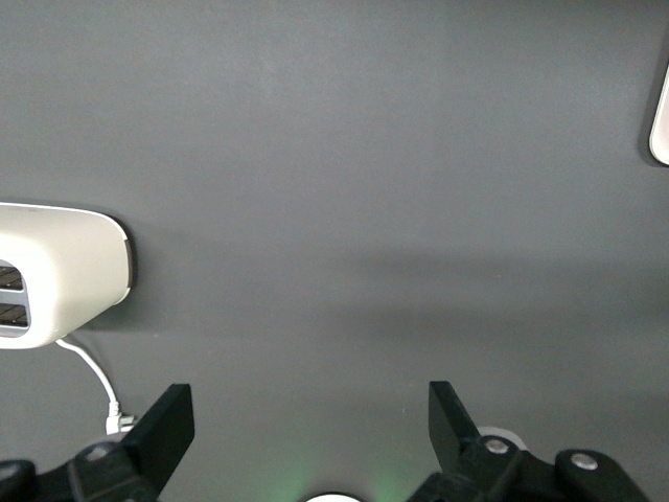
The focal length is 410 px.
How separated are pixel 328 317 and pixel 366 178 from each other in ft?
0.670

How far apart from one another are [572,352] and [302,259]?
41.3 centimetres

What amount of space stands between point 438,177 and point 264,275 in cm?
27.1

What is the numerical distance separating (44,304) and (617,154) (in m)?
0.694

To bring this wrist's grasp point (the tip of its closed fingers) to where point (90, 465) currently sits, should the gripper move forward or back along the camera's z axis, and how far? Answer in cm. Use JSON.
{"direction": "back", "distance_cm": 6.3}

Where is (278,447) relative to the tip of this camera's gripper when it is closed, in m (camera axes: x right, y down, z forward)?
(-0.085, 0.246, 0.485)

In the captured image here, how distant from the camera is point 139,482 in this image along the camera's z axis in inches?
3.51

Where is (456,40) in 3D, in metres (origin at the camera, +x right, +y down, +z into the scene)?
(0.142, -0.258, 0.483)

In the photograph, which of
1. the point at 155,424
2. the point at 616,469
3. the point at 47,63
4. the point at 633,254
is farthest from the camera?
the point at 633,254

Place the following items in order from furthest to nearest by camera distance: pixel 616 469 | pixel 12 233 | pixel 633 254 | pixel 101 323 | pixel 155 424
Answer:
pixel 101 323 → pixel 633 254 → pixel 12 233 → pixel 155 424 → pixel 616 469

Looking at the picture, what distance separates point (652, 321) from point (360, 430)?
45.3 cm

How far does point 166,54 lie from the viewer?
1.643 ft

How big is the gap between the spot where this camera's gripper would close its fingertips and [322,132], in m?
0.416

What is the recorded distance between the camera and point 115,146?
53.3cm

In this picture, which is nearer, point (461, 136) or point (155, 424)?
point (155, 424)

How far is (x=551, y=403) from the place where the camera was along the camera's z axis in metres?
0.608

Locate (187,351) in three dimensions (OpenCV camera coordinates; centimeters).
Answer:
(-22.7, 14.6, 61.1)

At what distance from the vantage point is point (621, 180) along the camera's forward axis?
51.8cm

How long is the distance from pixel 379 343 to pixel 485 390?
17.7 cm

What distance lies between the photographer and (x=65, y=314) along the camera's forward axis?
448 millimetres

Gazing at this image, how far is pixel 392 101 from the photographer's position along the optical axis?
504 mm

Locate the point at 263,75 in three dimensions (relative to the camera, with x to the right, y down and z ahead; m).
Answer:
(-0.092, -0.224, 0.503)

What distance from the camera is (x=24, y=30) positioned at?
500 millimetres

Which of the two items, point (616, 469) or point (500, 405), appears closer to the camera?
point (616, 469)

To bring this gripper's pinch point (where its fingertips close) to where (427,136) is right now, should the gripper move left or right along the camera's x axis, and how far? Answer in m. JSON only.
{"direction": "right", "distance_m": 0.124}

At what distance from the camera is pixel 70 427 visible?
0.656 m

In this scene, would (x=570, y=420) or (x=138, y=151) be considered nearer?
(x=138, y=151)
